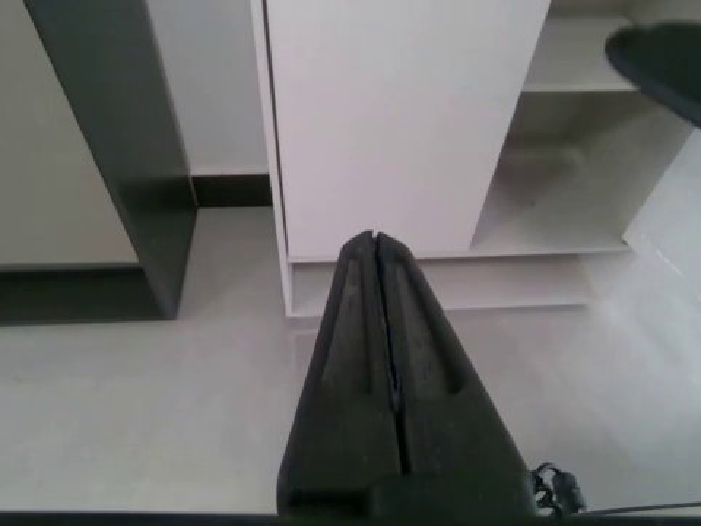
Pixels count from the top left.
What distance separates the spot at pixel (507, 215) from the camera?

62.5 cm

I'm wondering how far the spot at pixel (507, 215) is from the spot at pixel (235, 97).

40.4 cm

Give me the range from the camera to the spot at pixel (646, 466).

55.3 cm

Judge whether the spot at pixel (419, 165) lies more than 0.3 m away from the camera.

Yes

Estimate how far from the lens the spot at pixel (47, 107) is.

40.0 cm

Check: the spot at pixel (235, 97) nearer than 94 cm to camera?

Yes

